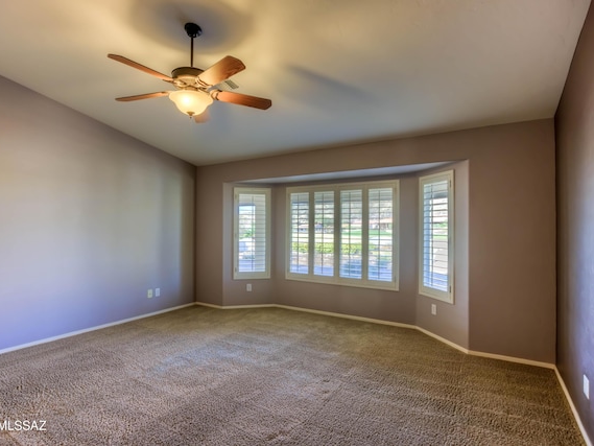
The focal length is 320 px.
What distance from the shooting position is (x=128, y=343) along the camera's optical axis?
3.73 meters

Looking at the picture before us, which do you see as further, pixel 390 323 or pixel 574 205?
pixel 390 323

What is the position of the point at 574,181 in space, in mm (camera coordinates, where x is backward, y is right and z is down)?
(-2433, 2091, -314)

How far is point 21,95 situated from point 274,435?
14.4 ft

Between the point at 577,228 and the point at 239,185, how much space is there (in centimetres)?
440

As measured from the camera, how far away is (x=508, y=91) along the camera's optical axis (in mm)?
2830

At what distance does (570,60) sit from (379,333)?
3.30m

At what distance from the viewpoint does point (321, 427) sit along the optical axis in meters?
2.20

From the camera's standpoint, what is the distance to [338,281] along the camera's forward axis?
16.2ft

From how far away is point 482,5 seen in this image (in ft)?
6.43

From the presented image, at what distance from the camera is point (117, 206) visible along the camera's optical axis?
14.8 ft

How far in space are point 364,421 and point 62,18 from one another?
3851 millimetres

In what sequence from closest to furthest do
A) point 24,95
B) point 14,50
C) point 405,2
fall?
point 405,2, point 14,50, point 24,95

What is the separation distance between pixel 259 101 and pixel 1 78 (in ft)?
10.4

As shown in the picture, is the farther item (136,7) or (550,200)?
(550,200)

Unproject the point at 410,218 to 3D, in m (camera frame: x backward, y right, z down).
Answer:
(-4.41, 1.57, -0.06)

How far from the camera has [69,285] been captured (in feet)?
13.0

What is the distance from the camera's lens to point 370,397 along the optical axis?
8.52 feet

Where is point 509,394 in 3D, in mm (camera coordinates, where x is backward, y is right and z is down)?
(-2677, 1773, 1427)

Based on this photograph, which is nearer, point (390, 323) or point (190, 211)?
point (390, 323)

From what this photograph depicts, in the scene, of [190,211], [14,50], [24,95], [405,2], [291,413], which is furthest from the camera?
[190,211]

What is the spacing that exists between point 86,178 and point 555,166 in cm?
543

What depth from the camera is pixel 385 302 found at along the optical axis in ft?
15.0
